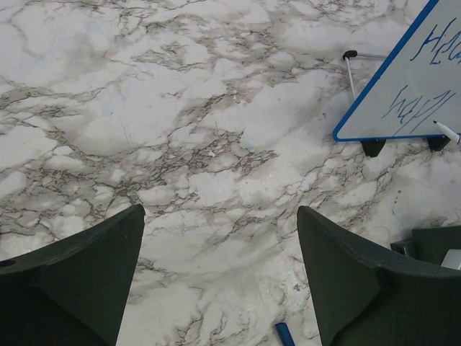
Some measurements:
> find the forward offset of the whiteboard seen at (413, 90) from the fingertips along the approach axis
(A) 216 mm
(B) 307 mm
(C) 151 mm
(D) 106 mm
(A)
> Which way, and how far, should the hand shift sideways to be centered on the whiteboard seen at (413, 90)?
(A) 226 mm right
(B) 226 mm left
(A)
